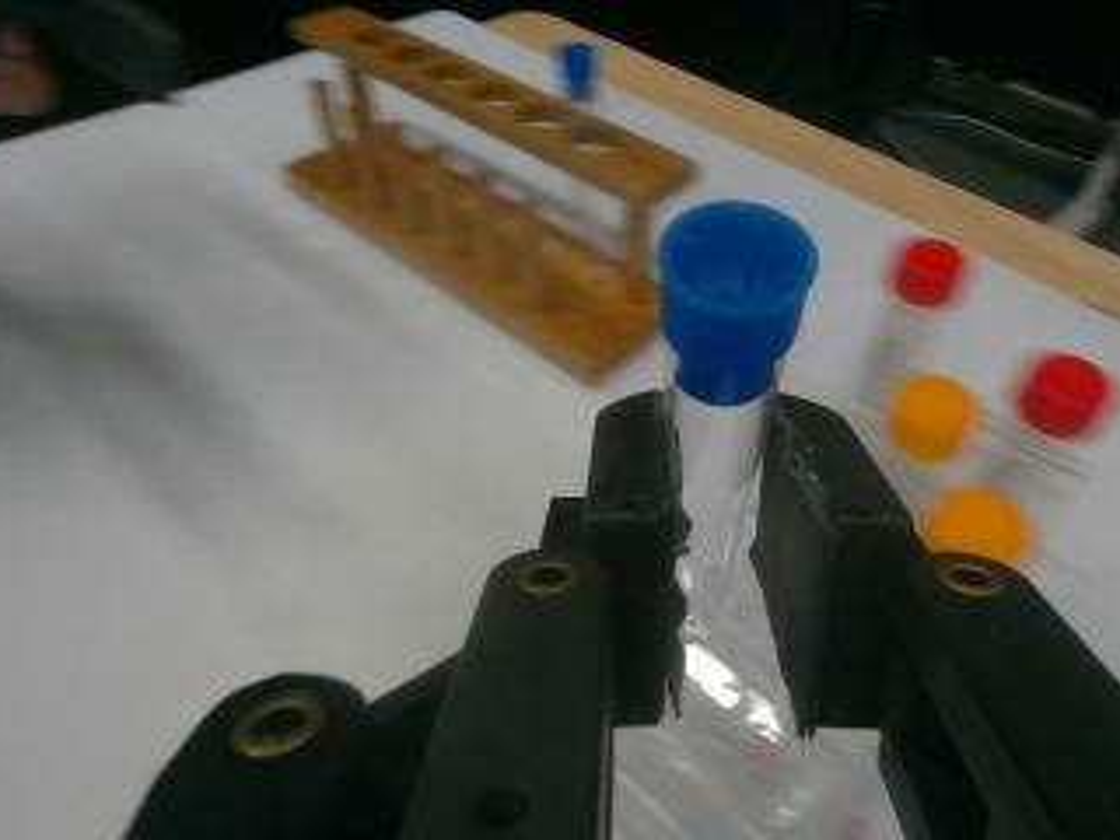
What's the distance to the blue cap at (736, 246) from the camera position? A rough figure will do. 68 millimeters
Along whichever side is longest, how long is the blue cap at (736, 246)? A rough figure will do. 19 millimeters
Jaw opening for the blue cap at (736, 246)? A rough figure will do. 12 millimeters
